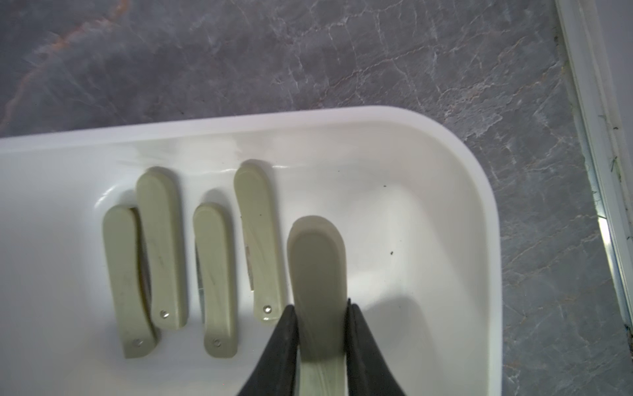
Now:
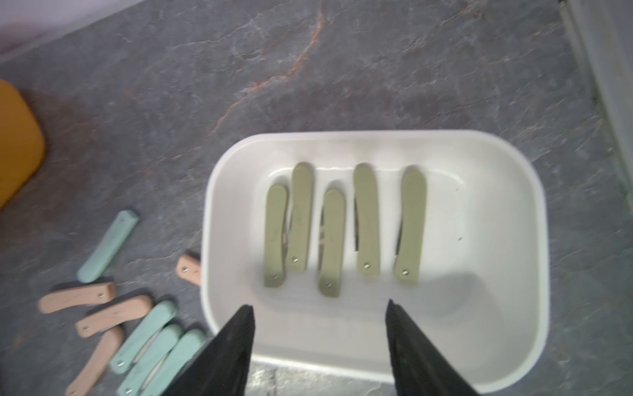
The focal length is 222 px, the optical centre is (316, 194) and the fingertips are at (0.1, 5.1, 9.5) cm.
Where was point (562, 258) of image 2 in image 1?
[515, 258]
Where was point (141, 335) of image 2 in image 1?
out of view
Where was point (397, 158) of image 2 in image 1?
[299, 150]
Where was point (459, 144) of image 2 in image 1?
[377, 129]
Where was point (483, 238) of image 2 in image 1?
[420, 249]
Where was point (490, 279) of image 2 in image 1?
[429, 302]
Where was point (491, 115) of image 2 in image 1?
[426, 69]
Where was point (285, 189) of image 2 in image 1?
[132, 214]
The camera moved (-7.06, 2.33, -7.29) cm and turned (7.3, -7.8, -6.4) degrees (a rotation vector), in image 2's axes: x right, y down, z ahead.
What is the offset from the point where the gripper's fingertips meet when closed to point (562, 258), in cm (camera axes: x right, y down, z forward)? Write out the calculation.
Same point in image 1: (515, 258)
Lens distortion: small
Corrected for the turn = (515, 258) rotated by (-7.3, 7.8, 6.4) degrees = (580, 332)
Parallax in y = 332 - 258 = 74 px
Pixels from centre = 332 - 194 = 138 px
Depth = (focal length * move down - pixels from centre * move ahead) / parallax = (222 * 2.33 - 138 * (-7.29)) / 74 = (517.26 - (-1006.02)) / 74 = 1523.28 / 74 = 20.6 cm
Right of the camera ≈ 22.9 cm
Down from the camera ≈ 5.6 cm
From the fingertips = (right, down, depth) - fingertips = (22.9, 5.6, 20.6) - (0.1, 5.1, 9.5) = (22.8, 0.5, 11.1) cm
Is that point where the fingertips would close? no
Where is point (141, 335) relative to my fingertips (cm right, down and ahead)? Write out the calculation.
Same point in image 1: out of view, so can't triangulate
Depth ≈ 24.5 cm
Right of the camera ≈ -19.4 cm
Down from the camera ≈ 14.5 cm
From the fingertips = (right, down, depth) - fingertips = (-19.4, 14.5, 24.5) - (0.1, 5.1, 9.5) = (-19.5, 9.4, 15.0) cm
Is that point where the fingertips would close? no
